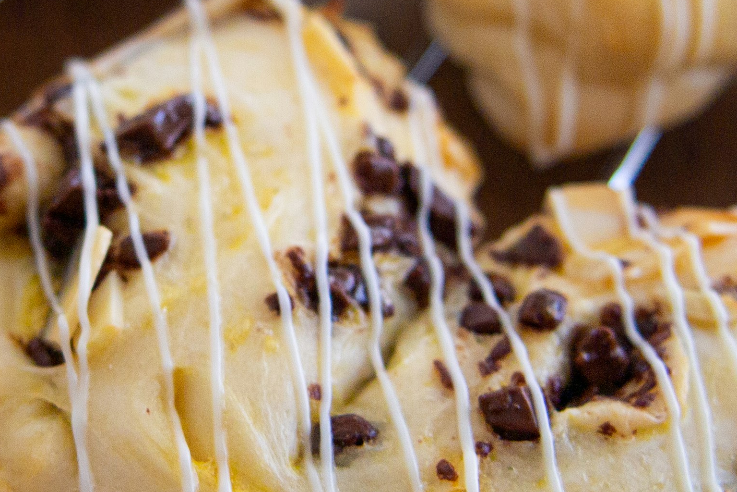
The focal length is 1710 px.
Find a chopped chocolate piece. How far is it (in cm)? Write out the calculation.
Location: (163, 128)
Opposite edges: (118, 148), (216, 105)
Span in pixels = sqrt((216 - 118)**2 + (148 - 105)**2) = 107 px
Real span ~ 1.0 cm
Distance = focal length * real span / span in pixels = 1710 * 1.0 / 107 = 16.0 cm
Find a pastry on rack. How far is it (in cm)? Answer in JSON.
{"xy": [389, 441], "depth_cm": 15.4}
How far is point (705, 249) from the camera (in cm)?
17.2
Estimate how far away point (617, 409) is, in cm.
15.4
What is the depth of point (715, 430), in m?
0.16
